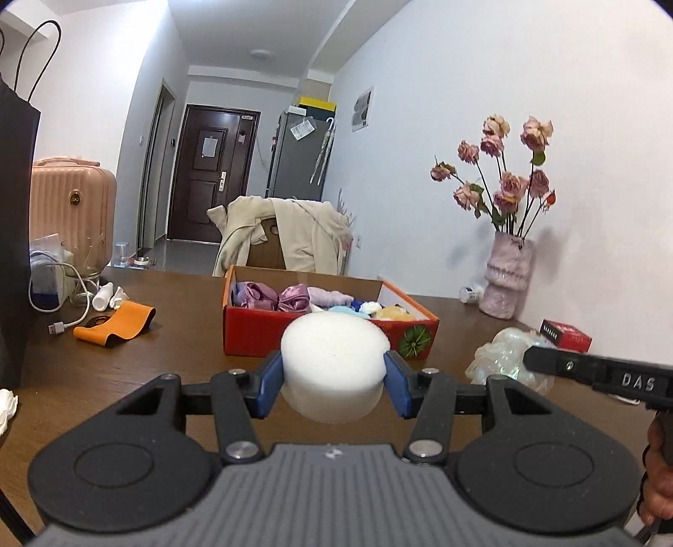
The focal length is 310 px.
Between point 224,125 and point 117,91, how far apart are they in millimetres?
2440

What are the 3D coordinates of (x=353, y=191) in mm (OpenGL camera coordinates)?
(131, 675, -2322)

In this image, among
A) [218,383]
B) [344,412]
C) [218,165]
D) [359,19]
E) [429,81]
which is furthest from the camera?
[218,165]

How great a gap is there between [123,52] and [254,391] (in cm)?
325.4

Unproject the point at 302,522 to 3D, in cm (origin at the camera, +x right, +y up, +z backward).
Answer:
(-0.6, -3.9, -3.9)

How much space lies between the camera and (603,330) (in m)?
0.556

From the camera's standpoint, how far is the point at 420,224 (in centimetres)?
144.0

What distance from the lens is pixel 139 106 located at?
7.234ft

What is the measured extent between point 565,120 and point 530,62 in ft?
0.970

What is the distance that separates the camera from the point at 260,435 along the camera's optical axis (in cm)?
27.3

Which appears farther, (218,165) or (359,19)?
(218,165)

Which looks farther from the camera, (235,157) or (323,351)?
(235,157)

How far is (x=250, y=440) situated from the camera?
63mm

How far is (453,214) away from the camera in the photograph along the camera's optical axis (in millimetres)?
1205

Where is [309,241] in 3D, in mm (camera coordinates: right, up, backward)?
(-112, 160, -1283)

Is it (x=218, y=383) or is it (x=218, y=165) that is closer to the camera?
(x=218, y=383)

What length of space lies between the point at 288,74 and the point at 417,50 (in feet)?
10.005

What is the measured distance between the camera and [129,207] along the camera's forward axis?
264.8cm

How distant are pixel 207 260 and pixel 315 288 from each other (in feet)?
11.102

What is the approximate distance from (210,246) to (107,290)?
13.934ft

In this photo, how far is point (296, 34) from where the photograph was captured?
257.3cm

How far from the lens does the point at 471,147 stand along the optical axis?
0.800m

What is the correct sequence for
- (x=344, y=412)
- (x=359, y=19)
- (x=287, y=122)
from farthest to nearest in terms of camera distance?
1. (x=287, y=122)
2. (x=359, y=19)
3. (x=344, y=412)
